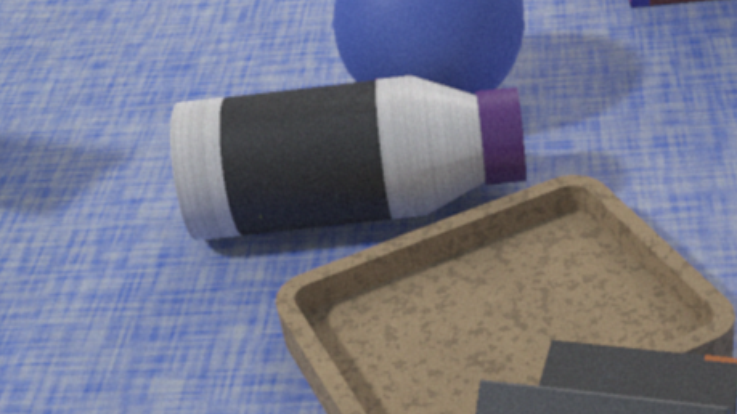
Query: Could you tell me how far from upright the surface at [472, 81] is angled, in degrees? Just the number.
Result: 15
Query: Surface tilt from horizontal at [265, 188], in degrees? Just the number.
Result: 77
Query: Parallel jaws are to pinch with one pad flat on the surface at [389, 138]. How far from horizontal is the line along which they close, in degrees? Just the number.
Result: 42
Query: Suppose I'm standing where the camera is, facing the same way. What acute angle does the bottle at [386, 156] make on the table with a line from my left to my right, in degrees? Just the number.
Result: 0
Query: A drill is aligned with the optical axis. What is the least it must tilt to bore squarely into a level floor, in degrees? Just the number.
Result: 54
